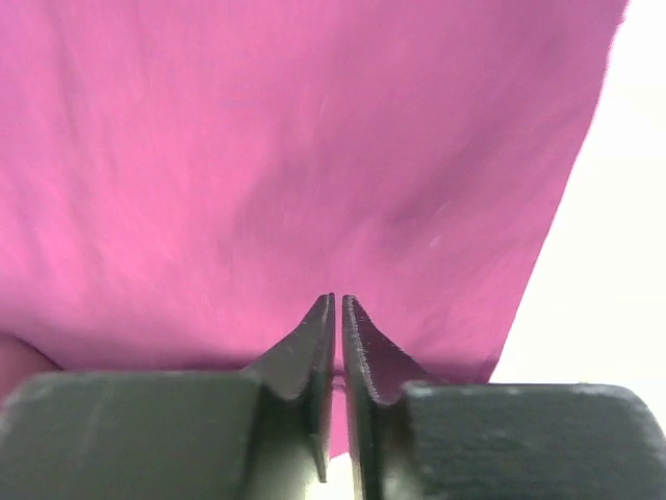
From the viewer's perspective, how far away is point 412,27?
140mm

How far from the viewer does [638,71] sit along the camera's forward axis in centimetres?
14.4

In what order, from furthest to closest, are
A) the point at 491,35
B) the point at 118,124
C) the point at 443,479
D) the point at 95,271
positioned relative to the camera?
the point at 95,271 → the point at 118,124 → the point at 491,35 → the point at 443,479

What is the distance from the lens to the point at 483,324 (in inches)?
7.57

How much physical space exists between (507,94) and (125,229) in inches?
6.62

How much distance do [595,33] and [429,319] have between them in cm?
12.7

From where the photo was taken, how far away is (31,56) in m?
0.154

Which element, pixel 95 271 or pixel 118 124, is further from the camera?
pixel 95 271

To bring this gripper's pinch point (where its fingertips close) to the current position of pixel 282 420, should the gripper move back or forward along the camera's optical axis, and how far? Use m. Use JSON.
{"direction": "back", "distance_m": 0.106}

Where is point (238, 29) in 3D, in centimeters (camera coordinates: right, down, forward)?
(-3.7, -8.1, 14.5)

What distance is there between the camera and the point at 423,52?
0.471 ft

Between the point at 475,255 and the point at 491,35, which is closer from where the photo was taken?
the point at 491,35

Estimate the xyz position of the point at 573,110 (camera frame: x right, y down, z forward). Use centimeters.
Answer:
(8.5, -5.3, 14.7)

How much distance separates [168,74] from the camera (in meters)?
0.154

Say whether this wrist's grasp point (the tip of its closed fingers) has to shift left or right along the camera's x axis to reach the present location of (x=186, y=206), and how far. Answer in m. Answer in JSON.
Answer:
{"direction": "left", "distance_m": 0.065}

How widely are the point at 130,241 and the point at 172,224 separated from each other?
0.023 metres

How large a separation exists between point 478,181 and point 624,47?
0.065 metres

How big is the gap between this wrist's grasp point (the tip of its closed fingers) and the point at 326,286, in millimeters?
40

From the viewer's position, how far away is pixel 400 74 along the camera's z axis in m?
0.147

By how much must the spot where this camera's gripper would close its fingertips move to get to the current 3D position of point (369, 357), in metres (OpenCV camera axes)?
(0.008, 0.004, -0.061)

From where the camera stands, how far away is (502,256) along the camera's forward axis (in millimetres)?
176

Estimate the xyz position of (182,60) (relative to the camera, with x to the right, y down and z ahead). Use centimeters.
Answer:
(-5.9, -7.3, 15.1)

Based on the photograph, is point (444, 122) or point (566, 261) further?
point (566, 261)

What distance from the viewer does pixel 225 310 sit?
0.200 meters

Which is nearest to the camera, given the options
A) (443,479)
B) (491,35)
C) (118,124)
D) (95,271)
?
(443,479)

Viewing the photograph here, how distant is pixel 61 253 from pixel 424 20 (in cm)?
18.6
